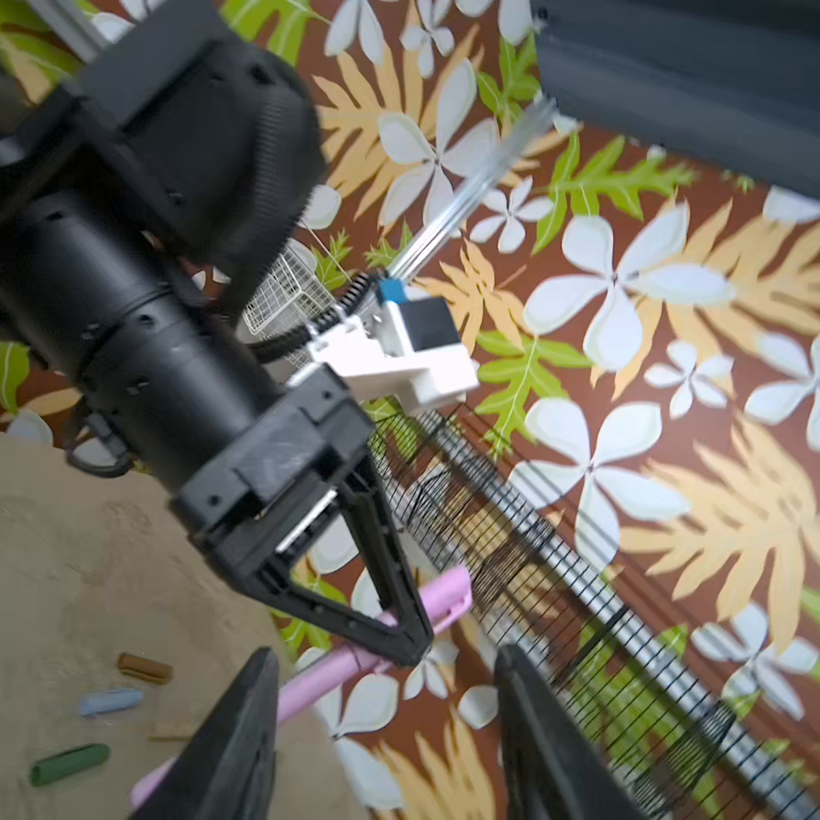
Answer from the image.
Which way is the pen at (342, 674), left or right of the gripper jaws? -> left
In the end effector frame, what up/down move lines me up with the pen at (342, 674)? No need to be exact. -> 73 mm down
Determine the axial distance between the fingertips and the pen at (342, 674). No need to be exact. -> 50 mm
